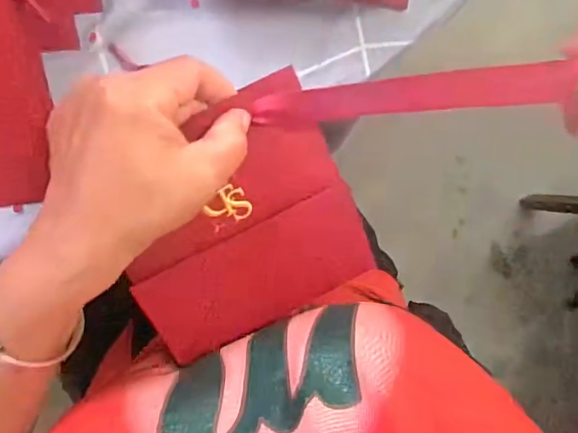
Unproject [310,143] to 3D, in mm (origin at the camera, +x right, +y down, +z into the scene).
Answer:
(12, -42, 286)

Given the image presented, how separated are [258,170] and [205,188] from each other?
56 millimetres

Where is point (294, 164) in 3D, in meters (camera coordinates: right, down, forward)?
(0.003, -0.030, 0.288)

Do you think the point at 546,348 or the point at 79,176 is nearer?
the point at 79,176

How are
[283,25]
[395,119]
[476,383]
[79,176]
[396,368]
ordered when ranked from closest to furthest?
[79,176]
[396,368]
[476,383]
[283,25]
[395,119]

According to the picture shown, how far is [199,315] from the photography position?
0.302 m

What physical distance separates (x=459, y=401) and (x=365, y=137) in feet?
3.385

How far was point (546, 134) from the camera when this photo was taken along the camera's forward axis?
1152 mm

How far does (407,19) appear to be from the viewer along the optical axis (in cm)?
33.2

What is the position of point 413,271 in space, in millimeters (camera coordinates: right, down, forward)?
(326, 143, 1299)

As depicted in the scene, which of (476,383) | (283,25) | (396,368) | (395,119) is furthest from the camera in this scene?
(395,119)

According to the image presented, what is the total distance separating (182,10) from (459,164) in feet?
3.401

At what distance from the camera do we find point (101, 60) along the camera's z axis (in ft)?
1.000

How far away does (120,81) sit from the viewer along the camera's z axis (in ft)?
0.707

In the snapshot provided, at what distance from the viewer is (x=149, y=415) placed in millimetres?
260

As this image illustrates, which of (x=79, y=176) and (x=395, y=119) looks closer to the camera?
(x=79, y=176)

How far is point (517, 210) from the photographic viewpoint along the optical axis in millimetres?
1261

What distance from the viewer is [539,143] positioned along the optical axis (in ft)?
3.856

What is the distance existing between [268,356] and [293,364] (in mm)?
24

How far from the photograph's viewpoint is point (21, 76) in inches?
11.14

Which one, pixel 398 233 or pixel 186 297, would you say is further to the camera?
pixel 398 233

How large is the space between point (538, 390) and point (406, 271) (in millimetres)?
442
